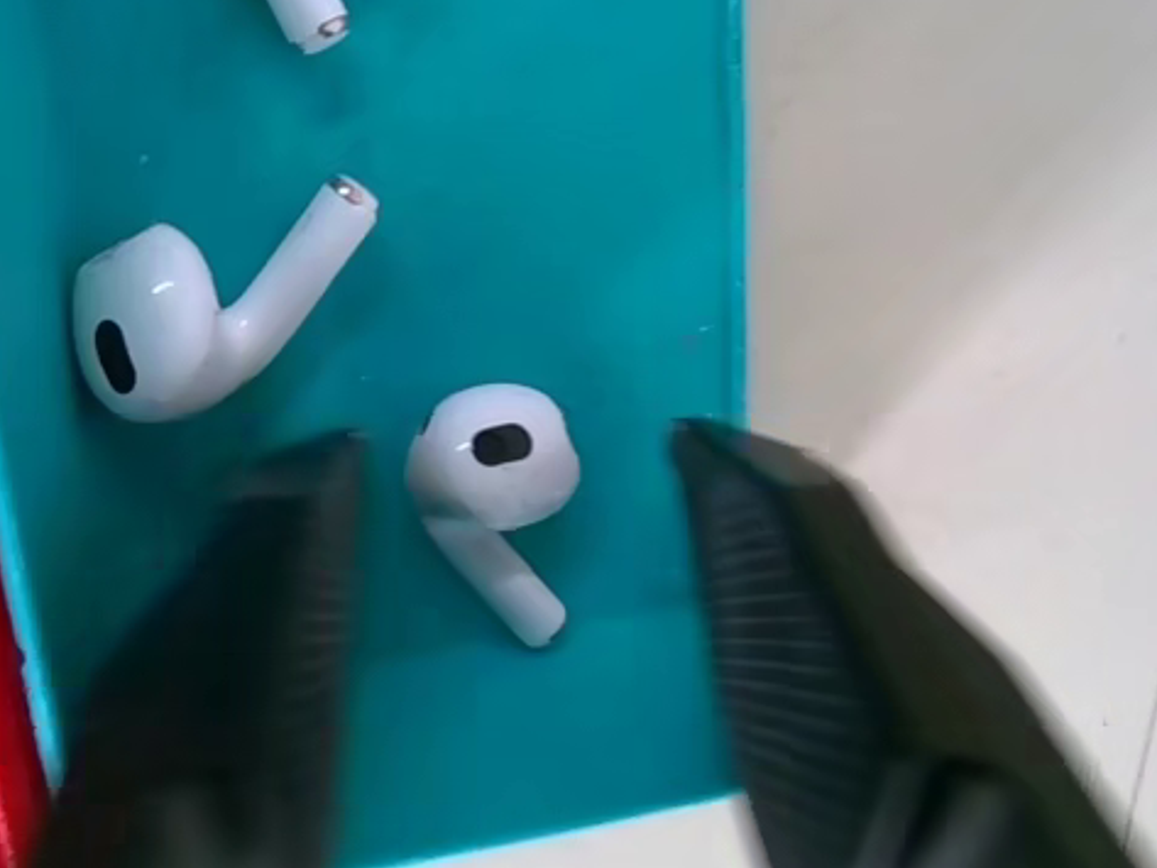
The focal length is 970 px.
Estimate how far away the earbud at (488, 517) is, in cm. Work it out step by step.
Actual size ≈ 2.3 cm
Opposite edges: (480, 594), (502, 385)
Apparent size = √((502 − 480)² + (594 − 385)²) = 210 px
Distance = focal length × actual size ÷ apparent size = 970 × 2.3 ÷ 210 = 10.6 cm
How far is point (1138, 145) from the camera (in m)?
0.12
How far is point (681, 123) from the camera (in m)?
0.11
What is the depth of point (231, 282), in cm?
10.0
